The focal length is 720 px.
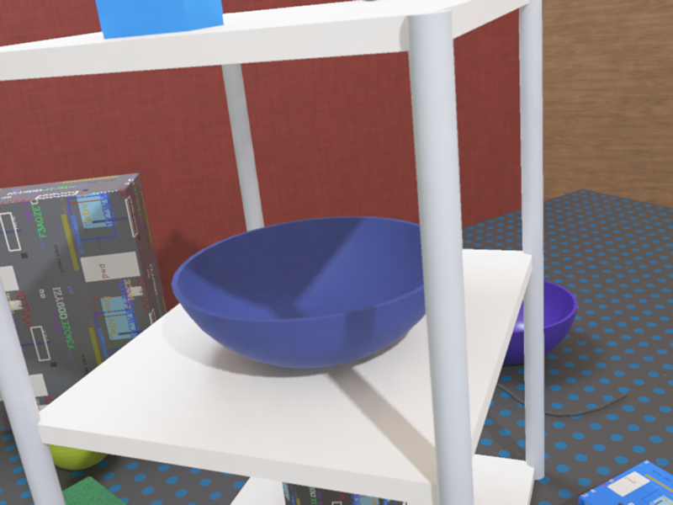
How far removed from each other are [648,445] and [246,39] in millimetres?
516

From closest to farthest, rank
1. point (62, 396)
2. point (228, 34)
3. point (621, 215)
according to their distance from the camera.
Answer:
1. point (228, 34)
2. point (62, 396)
3. point (621, 215)

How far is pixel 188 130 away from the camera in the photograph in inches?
40.03

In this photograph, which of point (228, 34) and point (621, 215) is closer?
point (228, 34)

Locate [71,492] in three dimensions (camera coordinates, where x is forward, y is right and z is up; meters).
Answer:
(0.586, -0.214, -0.195)

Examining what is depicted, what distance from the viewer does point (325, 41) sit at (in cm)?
24.4

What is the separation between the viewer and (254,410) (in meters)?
0.360

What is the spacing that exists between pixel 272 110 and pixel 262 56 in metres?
0.838

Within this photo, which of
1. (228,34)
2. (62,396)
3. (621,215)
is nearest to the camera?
(228,34)

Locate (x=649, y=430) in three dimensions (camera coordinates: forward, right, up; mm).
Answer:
(626, 270, -154)

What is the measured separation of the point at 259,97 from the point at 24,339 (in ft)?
1.682

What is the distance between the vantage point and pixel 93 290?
0.687 m

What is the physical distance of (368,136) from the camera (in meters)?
1.179

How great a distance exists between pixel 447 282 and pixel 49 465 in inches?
9.77

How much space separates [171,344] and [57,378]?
13.16 inches

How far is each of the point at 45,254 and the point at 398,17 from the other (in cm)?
53.2

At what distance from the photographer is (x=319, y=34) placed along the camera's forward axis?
0.244 metres

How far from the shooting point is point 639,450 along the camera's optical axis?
23.69 inches

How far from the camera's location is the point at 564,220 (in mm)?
1155

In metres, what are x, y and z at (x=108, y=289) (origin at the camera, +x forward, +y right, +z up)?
(0.687, -0.216, -0.035)

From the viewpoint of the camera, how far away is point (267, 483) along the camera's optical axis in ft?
1.948

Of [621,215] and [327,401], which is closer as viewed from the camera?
[327,401]
